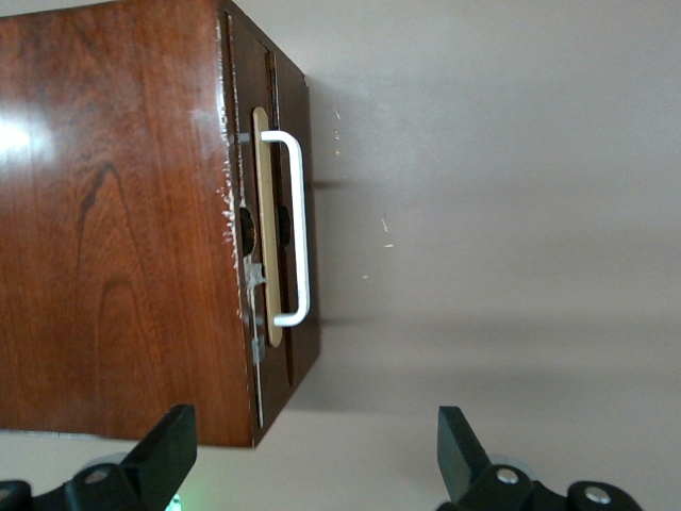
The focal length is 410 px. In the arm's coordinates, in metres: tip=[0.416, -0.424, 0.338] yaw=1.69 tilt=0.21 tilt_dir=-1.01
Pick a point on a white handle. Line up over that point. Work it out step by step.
White handle: pixel (284, 319)
Going straight down, the gripper lands at: (388, 262)
Offset right in the image: about -0.076 m
Offset up in the image: about -0.021 m
Image right, in the arm's axes = (cos(yaw), sin(yaw)) = (cos(1.69), sin(1.69)) = (-0.119, 0.993)
Image up, in the arm's axes = (-sin(yaw), cos(yaw)) = (-0.993, -0.119)
Move = offset right * image right + offset up * image up = -0.076 * (-0.119, 0.993) + (-0.021) * (-0.993, -0.119) = (0.030, -0.073) m
New position = tip + move = (0.416, -0.424) + (0.030, -0.073) = (0.446, -0.497) m
Length of the move = sqrt(0.030^2 + (-0.073)^2) = 0.079 m
Lined up already (within 0.02 m)? 0.079 >= 0.02, so no
